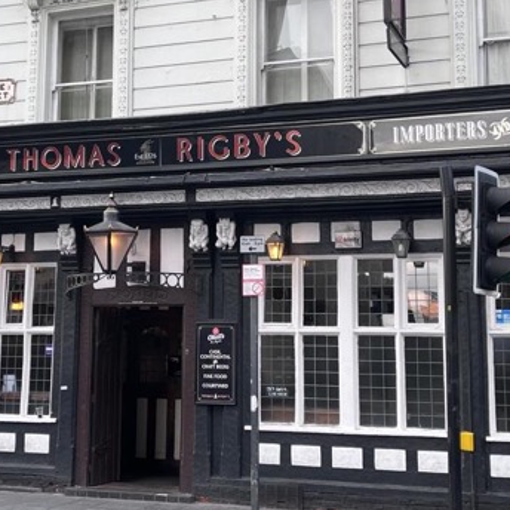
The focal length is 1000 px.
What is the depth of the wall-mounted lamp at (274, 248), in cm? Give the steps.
Opposite edges: (276, 231), (276, 261)
Actual size ≈ 39.8 cm
Size in the image = 261 − 231 = 30 px
Depth = focal length × actual size ÷ size in the image = 1000 × 39.8 ÷ 30 = 1326.7 cm
